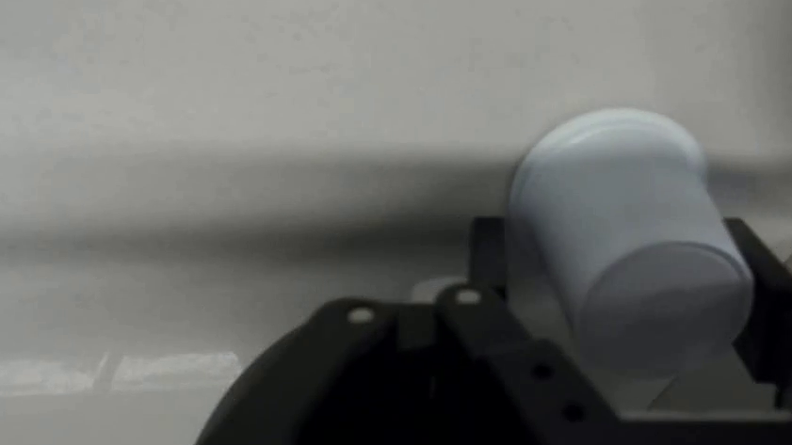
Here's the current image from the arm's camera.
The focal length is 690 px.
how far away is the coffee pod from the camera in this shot approx. 13.7 centimeters
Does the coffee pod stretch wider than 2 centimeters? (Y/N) Y
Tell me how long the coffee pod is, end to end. approx. 6.1 centimeters
